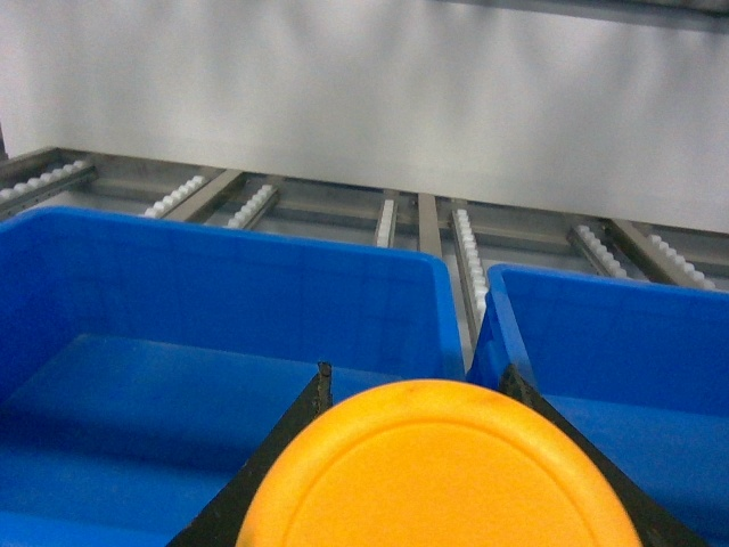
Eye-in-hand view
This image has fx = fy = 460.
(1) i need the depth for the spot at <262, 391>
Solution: 49.2 centimeters
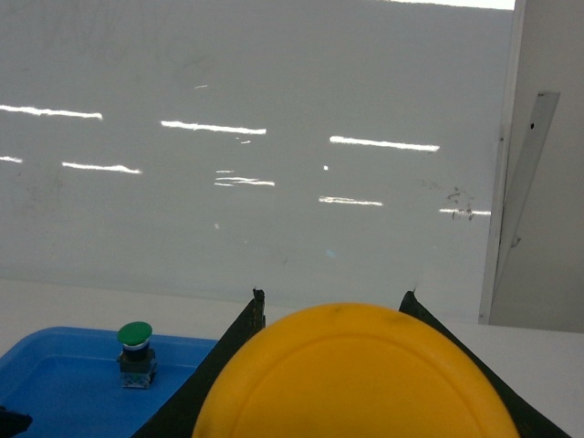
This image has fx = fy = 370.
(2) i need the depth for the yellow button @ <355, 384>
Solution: 6.6 centimeters
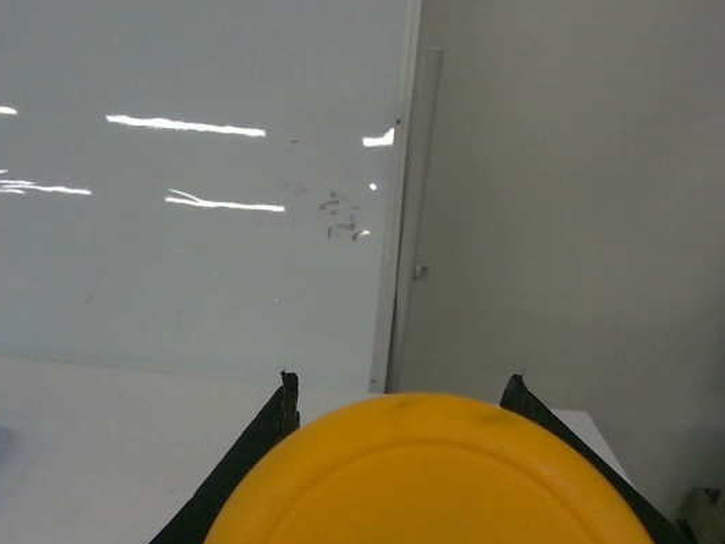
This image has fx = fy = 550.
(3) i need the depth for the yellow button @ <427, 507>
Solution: 6.8 centimeters
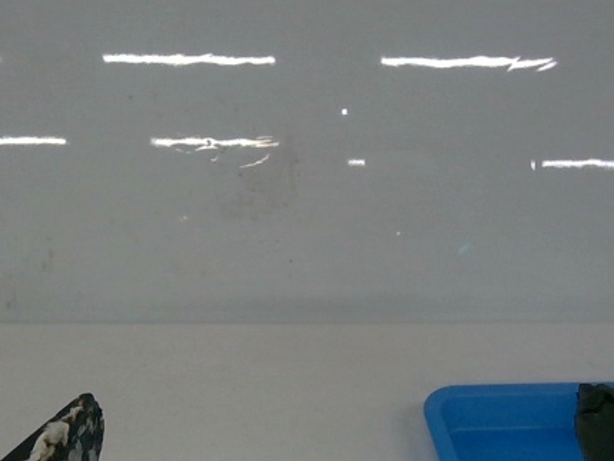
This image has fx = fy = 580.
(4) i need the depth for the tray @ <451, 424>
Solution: 45.5 centimeters
